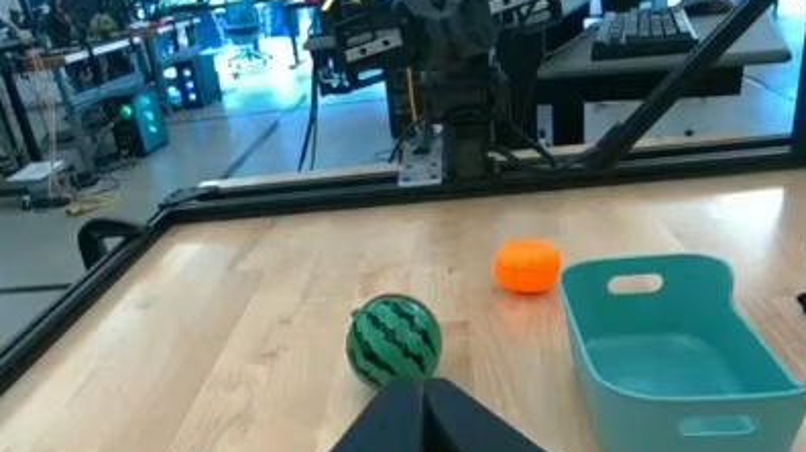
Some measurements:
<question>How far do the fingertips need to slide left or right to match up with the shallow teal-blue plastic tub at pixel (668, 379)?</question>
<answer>Looks like 173 millimeters right.</answer>
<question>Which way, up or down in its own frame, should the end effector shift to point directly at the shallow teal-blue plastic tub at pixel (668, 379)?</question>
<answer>Move down.</answer>
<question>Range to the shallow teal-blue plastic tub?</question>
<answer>Depth: 396 millimeters.</answer>
